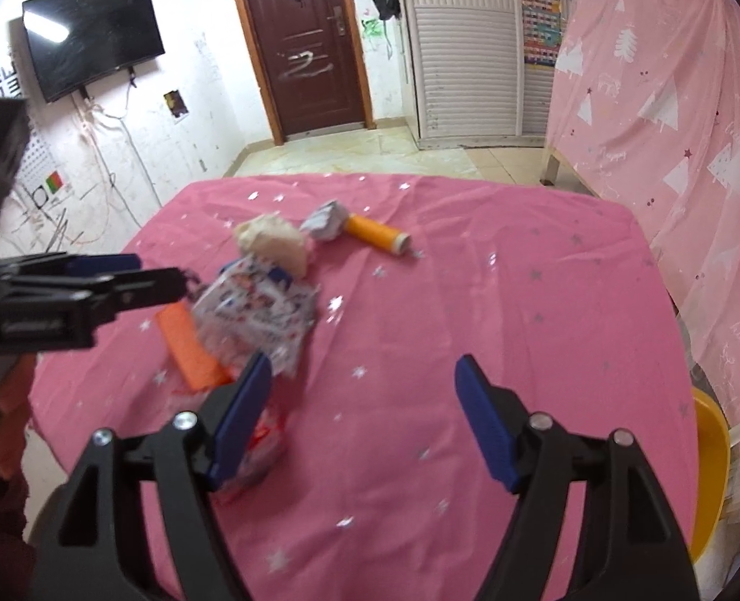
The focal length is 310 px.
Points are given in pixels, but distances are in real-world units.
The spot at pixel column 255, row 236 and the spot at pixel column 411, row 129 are 239.1 centimeters apart.
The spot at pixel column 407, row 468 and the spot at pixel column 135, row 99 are 188.8 centimeters apart.
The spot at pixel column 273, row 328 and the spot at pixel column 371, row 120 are 266.1 centimeters apart.
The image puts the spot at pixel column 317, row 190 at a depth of 30.9 centimeters.
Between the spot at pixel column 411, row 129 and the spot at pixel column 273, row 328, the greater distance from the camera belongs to the spot at pixel column 411, row 129.
